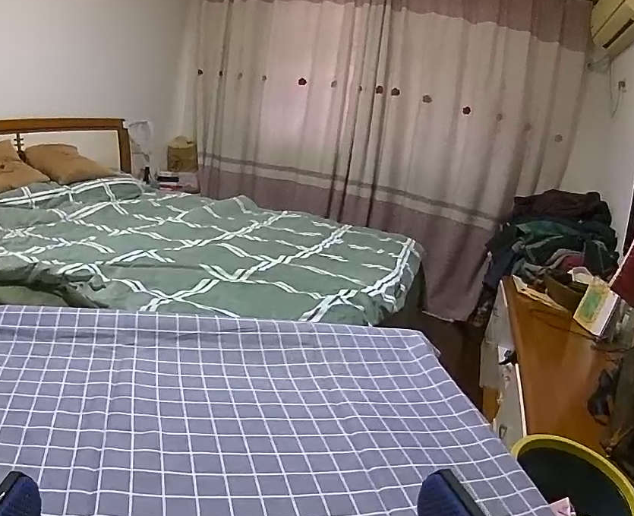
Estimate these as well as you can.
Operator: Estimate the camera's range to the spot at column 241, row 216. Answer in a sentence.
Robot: Along the camera's viewing axis, the spot at column 241, row 216 is 2.27m out.
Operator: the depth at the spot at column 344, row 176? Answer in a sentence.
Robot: In this image, the depth of the spot at column 344, row 176 is roughly 3.25m.
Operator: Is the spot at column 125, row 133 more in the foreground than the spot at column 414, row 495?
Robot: no
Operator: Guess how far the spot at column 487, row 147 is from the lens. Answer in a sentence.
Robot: From where the picture was taken, the spot at column 487, row 147 is about 2.92m away.
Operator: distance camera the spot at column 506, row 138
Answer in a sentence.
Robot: The spot at column 506, row 138 is at a depth of 2.87m.
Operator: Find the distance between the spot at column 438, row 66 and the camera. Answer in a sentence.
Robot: The distance from the camera to the spot at column 438, row 66 is 2.92m.
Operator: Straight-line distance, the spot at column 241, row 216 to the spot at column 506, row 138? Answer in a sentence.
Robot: The straight-line distance between the spot at column 241, row 216 and the spot at column 506, row 138 is 1.85m.
